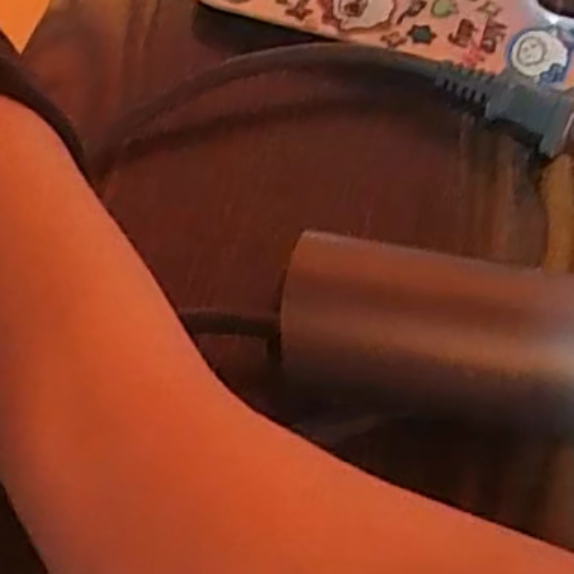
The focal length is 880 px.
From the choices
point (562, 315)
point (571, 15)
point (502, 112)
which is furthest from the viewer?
point (571, 15)

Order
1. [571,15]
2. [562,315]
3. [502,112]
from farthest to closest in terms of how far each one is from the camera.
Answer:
[571,15] > [502,112] > [562,315]

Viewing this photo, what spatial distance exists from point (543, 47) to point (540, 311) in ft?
0.380

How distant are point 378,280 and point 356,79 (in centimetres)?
10.3

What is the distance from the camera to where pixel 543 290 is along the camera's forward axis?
19.3cm

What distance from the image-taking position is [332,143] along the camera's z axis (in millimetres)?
286

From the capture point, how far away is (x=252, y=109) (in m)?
0.279

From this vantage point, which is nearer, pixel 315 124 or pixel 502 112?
pixel 502 112

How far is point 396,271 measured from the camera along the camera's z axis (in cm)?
19.0

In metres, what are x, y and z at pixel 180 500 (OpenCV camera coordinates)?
(-0.014, 0.027, 0.115)

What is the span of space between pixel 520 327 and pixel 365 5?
133 mm

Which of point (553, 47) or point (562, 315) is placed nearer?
point (562, 315)

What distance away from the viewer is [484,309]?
0.632 feet

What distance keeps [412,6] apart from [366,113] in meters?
0.037

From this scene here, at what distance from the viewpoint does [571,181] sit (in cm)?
26.0

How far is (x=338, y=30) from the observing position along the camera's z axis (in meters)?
0.273

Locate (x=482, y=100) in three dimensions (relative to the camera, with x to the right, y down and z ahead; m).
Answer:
(0.058, -0.055, 0.259)

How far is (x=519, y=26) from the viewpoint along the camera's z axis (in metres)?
0.278

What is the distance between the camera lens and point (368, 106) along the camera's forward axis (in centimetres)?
27.8

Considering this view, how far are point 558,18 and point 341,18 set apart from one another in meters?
0.069

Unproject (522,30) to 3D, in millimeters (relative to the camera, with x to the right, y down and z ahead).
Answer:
(74, -81, 277)
